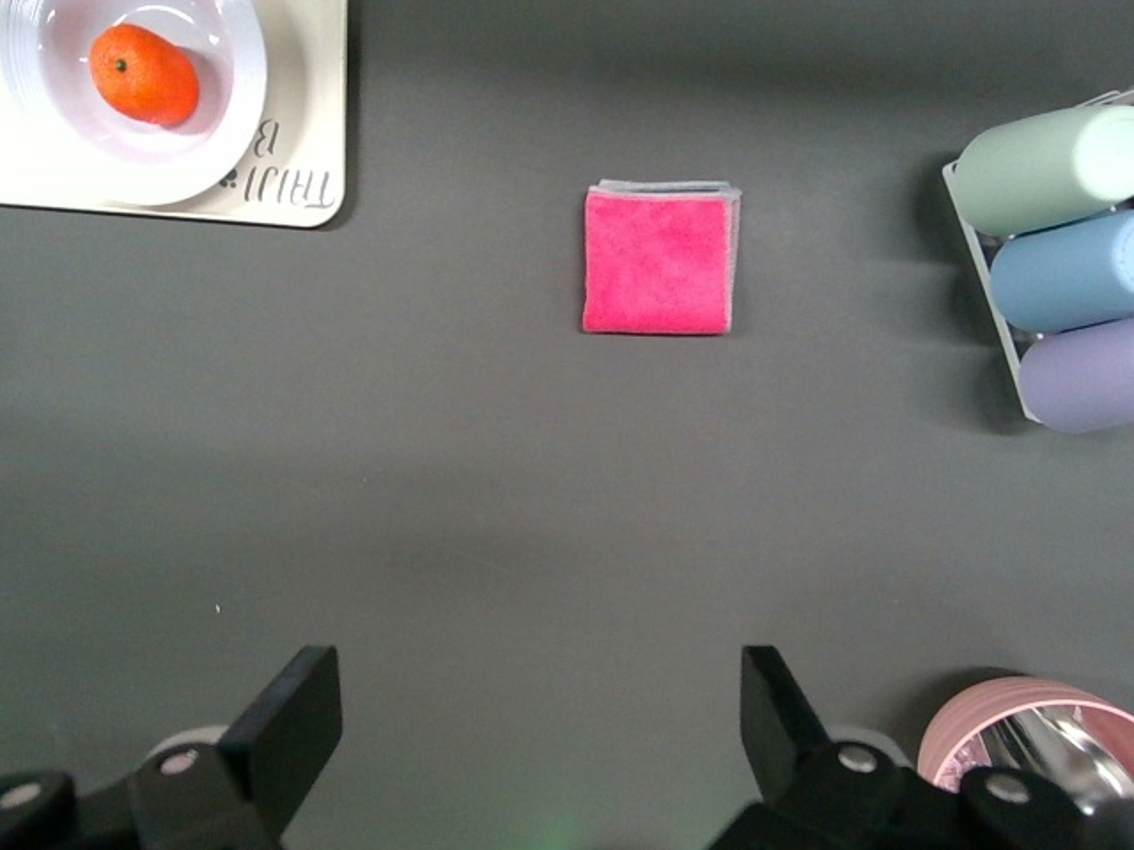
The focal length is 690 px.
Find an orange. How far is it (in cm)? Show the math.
Location: (144, 75)
Edge pixels: (124, 114), (162, 38)
Size in pixels = √((162 − 124)² + (114 − 38)²) = 85 px
Physical size ≈ 6.6 cm
Distance from the camera = focal length × physical size ÷ size in pixels = 690 × 6.6 ÷ 85 = 53.6 cm
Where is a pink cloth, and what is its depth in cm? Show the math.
Location: (660, 238)
Edge pixels: (660, 334), (662, 185)
Size in pixels = √((662 − 660)² + (334 − 185)²) = 149 px
Physical size ≈ 12.0 cm
Distance from the camera = focal length × physical size ÷ size in pixels = 690 × 12.0 ÷ 149 = 55.6 cm
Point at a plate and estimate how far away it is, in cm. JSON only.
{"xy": [116, 158], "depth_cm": 58.9}
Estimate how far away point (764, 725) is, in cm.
12.9
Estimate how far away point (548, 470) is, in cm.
61.5
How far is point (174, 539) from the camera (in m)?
0.655
